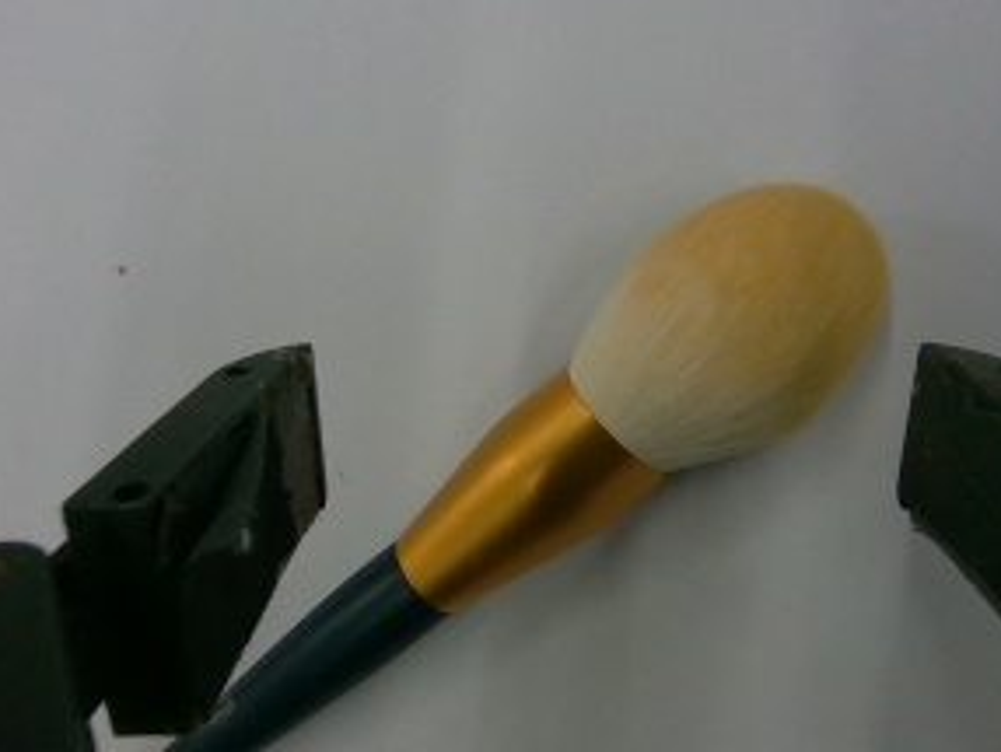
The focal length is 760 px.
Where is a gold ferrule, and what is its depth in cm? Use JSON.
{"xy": [544, 480], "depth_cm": 12.8}
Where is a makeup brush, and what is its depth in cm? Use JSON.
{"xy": [726, 341], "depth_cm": 11.7}
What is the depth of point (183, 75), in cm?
18.2
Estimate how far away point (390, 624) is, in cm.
13.9
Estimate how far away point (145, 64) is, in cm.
18.4
